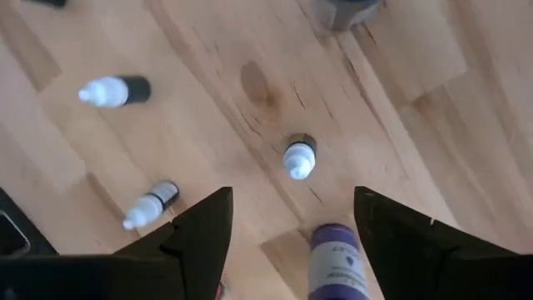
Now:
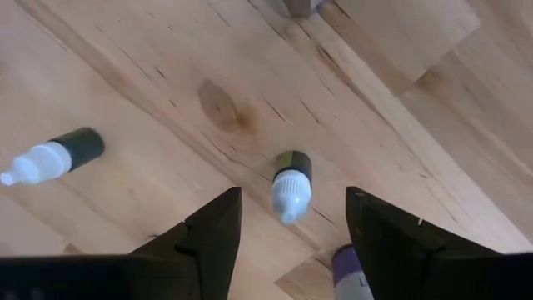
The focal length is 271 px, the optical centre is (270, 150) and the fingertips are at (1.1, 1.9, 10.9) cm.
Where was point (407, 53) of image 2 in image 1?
[410, 78]
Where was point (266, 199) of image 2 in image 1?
[272, 169]
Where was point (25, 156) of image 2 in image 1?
[99, 82]
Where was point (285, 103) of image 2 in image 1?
[308, 95]
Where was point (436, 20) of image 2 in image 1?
[436, 59]
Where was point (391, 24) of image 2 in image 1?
[403, 53]
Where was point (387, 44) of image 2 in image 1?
[397, 68]
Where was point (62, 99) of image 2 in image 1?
[127, 47]
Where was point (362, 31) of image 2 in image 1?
[381, 53]
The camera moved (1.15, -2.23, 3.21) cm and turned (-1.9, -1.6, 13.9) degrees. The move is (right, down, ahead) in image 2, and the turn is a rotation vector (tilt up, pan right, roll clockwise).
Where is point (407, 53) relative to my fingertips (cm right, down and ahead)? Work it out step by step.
Same point in image 1: (410, 78)
Lens distortion: small
With the camera's turn undone = (410, 78) rotated by (1.9, 1.6, -13.9) degrees = (398, 34)
Shift in y = 34 - 53 = -19 px
Pixels from centre = 34 - 150 = -116 px
Depth = (focal length · move down - pixels from centre · move ahead) / shift = (271 · (-2.23) - (-116) · 3.21) / (-19) = (-604.33 - (-372.36)) / (-19) = -231.97 / (-19) = 12.2 cm
Right of the camera = (x - centre x) · depth / focal length = (407 - 270) · 12.2 / 271 = 6.2 cm
Down from the camera = (y - centre y) · depth / focal length = (53 - 150) · 12.2 / 271 = -4.4 cm
Offset = (right, down, depth) - fingertips = (6.2, -4.4, 12.2) - (1.1, 1.9, 10.9) = (5.1, -6.3, 1.3) cm
If I closed now, would that point be between the fingertips? no
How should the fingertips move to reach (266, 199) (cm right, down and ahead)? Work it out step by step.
Same point in image 1: (272, 169)
Lens distortion: small
With the camera's turn undone = (272, 169) rotated by (1.9, 1.6, -13.9) degrees = (283, 158)
Shift in y = 158 - 199 = -41 px
Pixels from centre = 158 - 150 = 8 px
Depth = (focal length · move down - pixels from centre · move ahead) / shift = (271 · (-2.23) - 8 · 3.21) / (-41) = (-604.33 - 25.68) / (-41) = -630.01 / (-41) = 15.4 cm
Right of the camera = (x - centre x) · depth / focal length = (266 - 270) · 15.4 / 271 = -0.2 cm
Down from the camera = (y - centre y) · depth / focal length = (199 - 150) · 15.4 / 271 = 2.8 cm
Offset = (right, down, depth) - fingertips = (-0.2, 2.8, 15.4) - (1.1, 1.9, 10.9) = (-1.3, 0.9, 4.5) cm
If I closed now, would that point be between the fingertips? no
